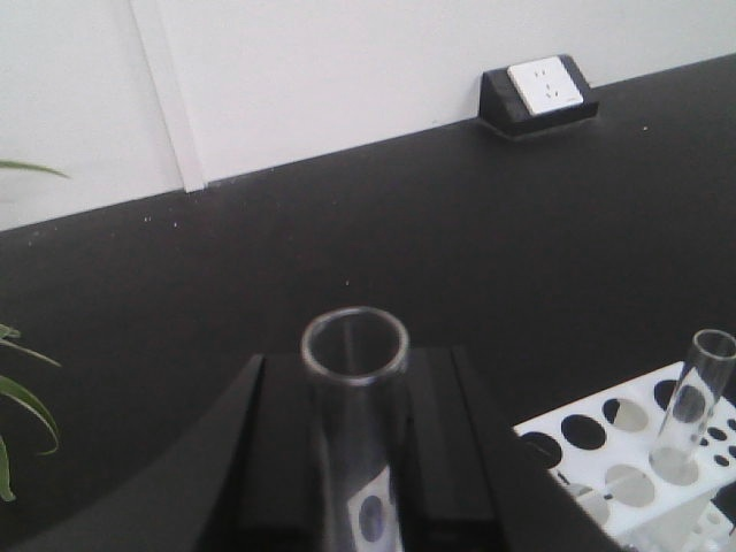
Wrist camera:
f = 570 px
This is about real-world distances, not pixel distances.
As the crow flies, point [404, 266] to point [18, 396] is 36 centimeters.
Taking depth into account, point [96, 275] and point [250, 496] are 59 centimeters apart.
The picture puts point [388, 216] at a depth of 66 centimeters.
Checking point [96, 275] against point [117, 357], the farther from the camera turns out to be point [96, 275].
